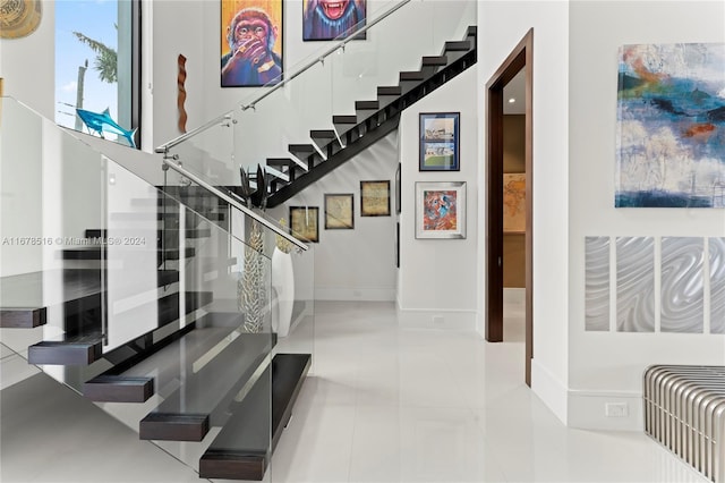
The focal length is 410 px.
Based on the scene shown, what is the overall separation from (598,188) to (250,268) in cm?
228

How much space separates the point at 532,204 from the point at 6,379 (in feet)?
14.2

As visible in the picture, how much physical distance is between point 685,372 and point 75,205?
3928 mm

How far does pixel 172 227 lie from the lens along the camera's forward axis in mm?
3389

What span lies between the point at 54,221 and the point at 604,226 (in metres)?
3.79

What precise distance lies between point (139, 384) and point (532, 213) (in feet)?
9.76

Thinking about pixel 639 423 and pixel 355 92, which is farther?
pixel 355 92

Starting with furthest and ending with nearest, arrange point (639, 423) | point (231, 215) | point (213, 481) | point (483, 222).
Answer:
point (483, 222) → point (231, 215) → point (639, 423) → point (213, 481)

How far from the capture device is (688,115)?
264 centimetres

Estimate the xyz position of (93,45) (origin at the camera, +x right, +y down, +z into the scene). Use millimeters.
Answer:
(-3290, -2390, 5055)

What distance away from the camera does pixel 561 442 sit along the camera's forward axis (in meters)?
2.50

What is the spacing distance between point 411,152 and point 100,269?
3.87 m

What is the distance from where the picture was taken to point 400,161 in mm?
5691

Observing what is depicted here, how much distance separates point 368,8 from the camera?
295 inches

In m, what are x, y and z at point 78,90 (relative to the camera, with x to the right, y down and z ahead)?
(-3.28, -1.75, 4.78)

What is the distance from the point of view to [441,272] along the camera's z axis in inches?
214

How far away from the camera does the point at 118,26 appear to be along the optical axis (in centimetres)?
555

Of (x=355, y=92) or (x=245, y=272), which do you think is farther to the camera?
(x=355, y=92)

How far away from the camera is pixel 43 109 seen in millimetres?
4176

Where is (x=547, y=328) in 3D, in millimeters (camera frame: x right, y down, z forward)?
(1374, 643, 3066)

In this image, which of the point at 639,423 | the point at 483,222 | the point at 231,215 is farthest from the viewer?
the point at 483,222

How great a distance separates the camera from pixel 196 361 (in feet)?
7.09

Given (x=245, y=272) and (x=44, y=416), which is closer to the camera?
(x=245, y=272)
